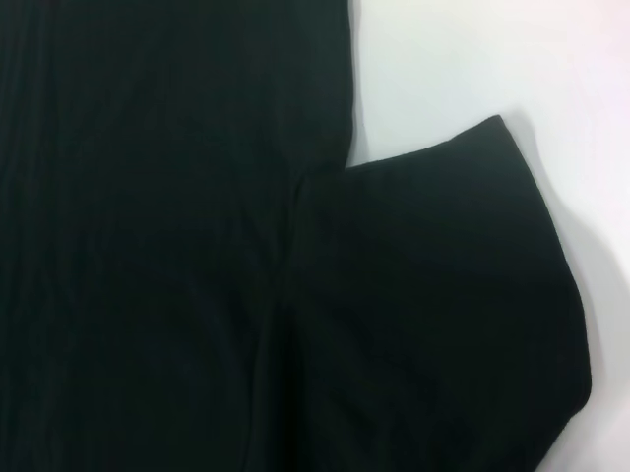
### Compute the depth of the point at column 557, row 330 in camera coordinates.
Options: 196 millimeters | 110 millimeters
196 millimeters

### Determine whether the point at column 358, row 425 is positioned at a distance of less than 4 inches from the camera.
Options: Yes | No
No

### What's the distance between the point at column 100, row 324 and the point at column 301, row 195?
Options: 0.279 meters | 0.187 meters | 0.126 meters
0.126 meters

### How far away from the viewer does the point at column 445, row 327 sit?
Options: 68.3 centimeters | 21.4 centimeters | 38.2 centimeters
21.4 centimeters

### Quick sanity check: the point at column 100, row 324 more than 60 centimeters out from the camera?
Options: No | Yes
No

